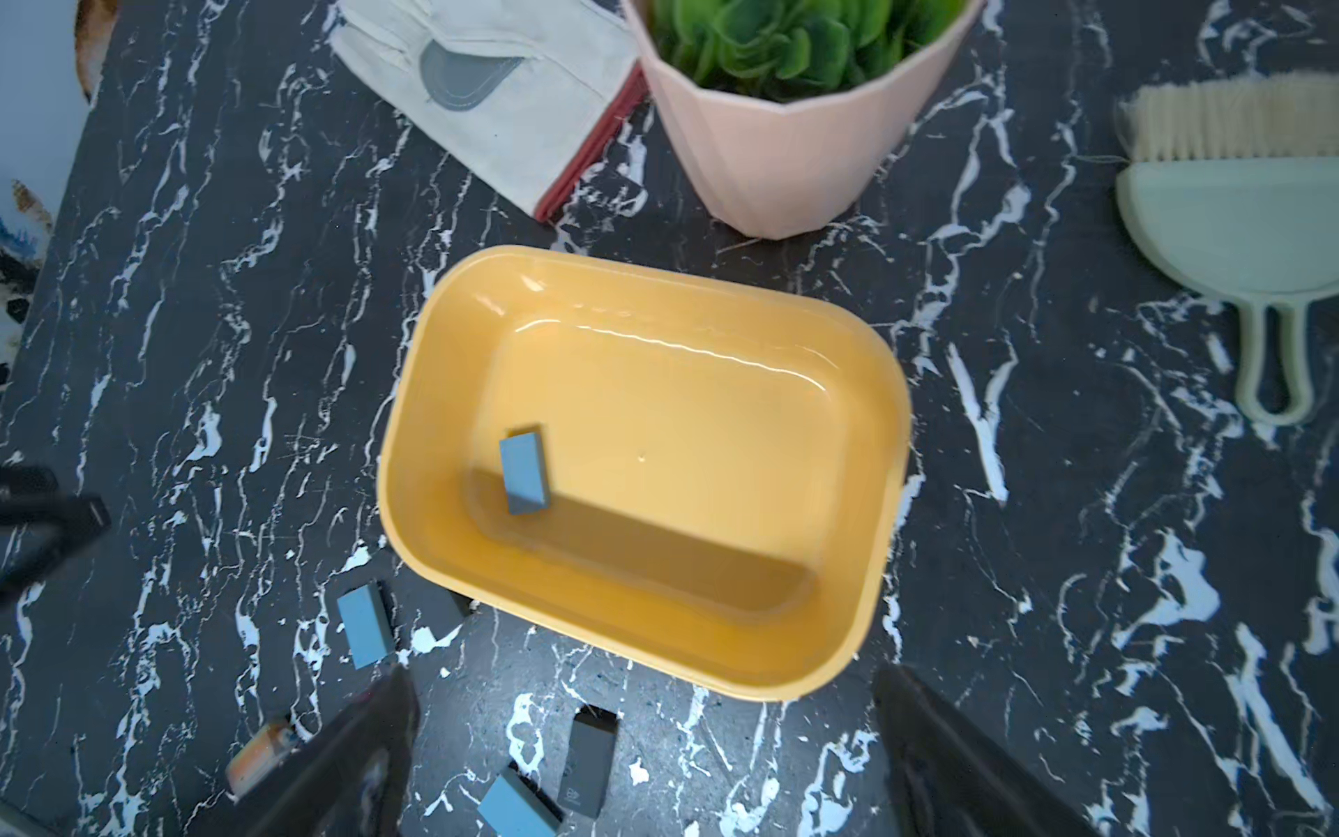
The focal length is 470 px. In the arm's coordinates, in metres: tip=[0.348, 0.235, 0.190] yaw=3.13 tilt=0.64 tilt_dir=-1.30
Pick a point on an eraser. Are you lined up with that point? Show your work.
Eraser: at (524, 469)
Going straight down, the gripper lands at: (717, 569)
Error right in the picture: about -0.113 m
Error up in the picture: about 0.053 m
Picture right, in the arm's axes = (cos(yaw), sin(yaw)) = (cos(3.13), sin(3.13)) = (-1.000, 0.012)
Picture up, in the arm's axes = (-sin(yaw), cos(yaw)) = (-0.012, -1.000)
Move = error right * picture right + error up * picture up = -0.113 * (-1.000, 0.012) + 0.053 * (-0.012, -1.000) = (0.112, -0.054) m
New position = tip + move = (0.348, 0.235) + (0.112, -0.054) = (0.460, 0.181) m
Distance to move = sqrt(0.112^2 + (-0.054)^2) = 0.124 m
Lined up (within 0.02 m)? 0.124 >= 0.02, so no
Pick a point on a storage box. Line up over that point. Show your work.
Storage box: at (420, 448)
Going straight down, the gripper lands at: (717, 569)
Error right in the picture: about -0.162 m
Error up in the picture: about 0.062 m
Picture right, in the arm's axes = (cos(yaw), sin(yaw)) = (cos(3.13), sin(3.13)) = (-1.000, 0.012)
Picture up, in the arm's axes = (-sin(yaw), cos(yaw)) = (-0.012, -1.000)
Move = error right * picture right + error up * picture up = -0.162 * (-1.000, 0.012) + 0.062 * (-0.012, -1.000) = (0.161, -0.064) m
New position = tip + move = (0.348, 0.235) + (0.161, -0.064) = (0.509, 0.171) m
Distance to move = sqrt(0.161^2 + (-0.064)^2) = 0.173 m
Lined up to begin with (within 0.02 m)? 0.173 >= 0.02, so no
